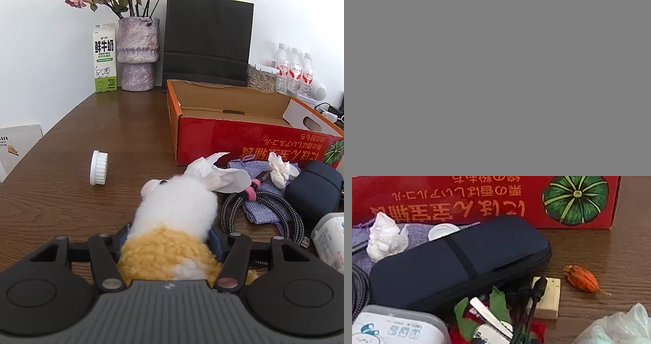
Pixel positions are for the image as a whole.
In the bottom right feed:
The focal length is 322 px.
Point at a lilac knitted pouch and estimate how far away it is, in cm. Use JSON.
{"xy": [414, 235], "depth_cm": 28.4}
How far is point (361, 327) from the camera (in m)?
0.179
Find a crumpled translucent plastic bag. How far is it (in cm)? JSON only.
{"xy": [629, 343], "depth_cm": 15.0}
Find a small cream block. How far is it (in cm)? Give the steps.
Location: (547, 298)
Edges: (545, 319), (550, 278)
Apparent size = √((550 − 545)² + (319 − 278)²) = 41 px
True size ≈ 3.1 cm
Depth = focal length × true size ÷ apparent size = 322 × 3.1 ÷ 41 = 24.3 cm
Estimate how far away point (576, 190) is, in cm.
26.7
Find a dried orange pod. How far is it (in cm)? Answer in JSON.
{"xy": [584, 281], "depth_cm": 23.8}
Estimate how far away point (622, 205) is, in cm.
32.9
